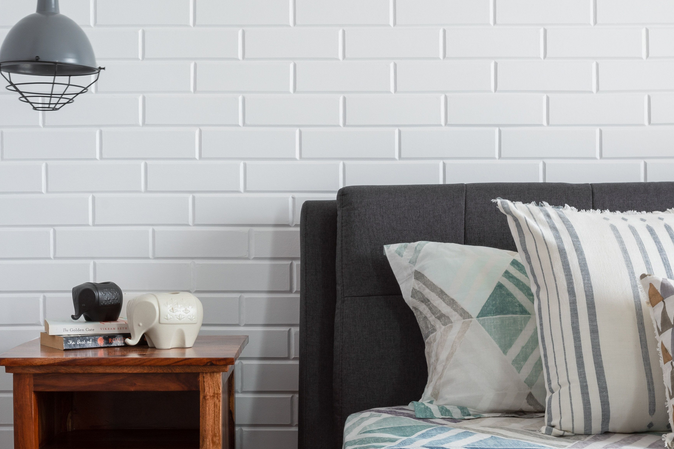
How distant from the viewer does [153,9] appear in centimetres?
193

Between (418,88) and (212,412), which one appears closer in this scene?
(212,412)

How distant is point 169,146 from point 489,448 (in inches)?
43.9

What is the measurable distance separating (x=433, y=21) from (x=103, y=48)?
85cm

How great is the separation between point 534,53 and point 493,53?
0.11 m

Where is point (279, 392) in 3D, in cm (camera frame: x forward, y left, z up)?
(199, 15, -43)

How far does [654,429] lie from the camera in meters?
1.37

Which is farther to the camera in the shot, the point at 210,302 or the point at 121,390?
the point at 210,302

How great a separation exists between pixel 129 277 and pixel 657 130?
1405 mm

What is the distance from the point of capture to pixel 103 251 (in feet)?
6.49

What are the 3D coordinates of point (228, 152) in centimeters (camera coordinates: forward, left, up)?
(195, 28, 19)

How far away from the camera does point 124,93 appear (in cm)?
195

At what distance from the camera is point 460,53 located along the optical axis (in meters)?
1.92

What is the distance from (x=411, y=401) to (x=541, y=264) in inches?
17.2

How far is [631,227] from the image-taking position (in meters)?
1.45

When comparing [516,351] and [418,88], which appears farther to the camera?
[418,88]

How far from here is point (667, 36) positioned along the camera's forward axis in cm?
190

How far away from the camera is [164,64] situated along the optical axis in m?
1.95

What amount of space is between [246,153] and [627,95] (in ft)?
3.24

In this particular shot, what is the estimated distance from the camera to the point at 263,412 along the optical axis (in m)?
1.99

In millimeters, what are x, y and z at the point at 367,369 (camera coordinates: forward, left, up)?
(1721, -68, -321)
